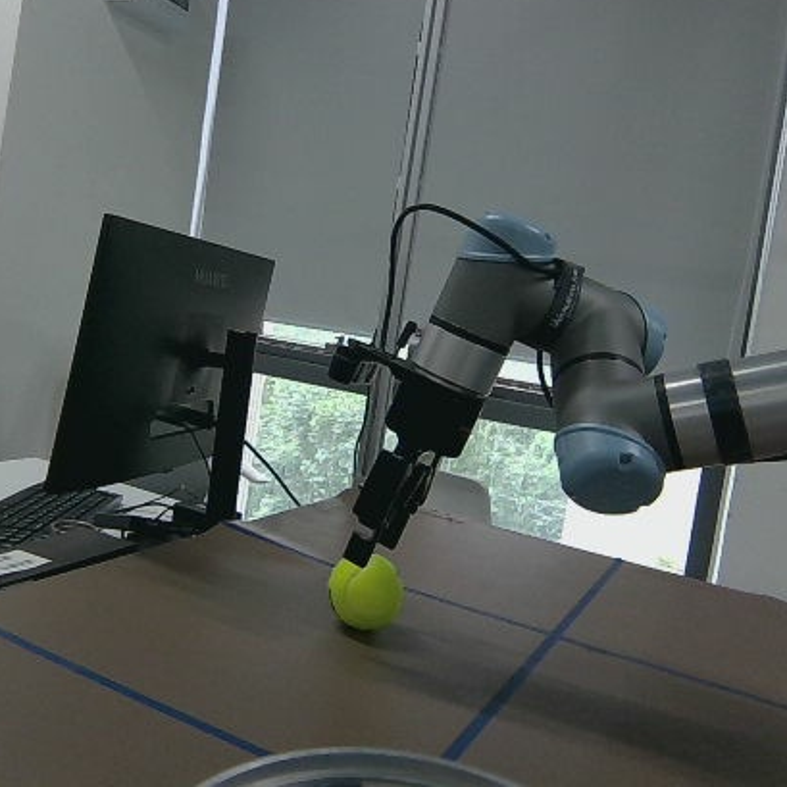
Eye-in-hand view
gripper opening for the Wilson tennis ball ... 6.4 centimetres.
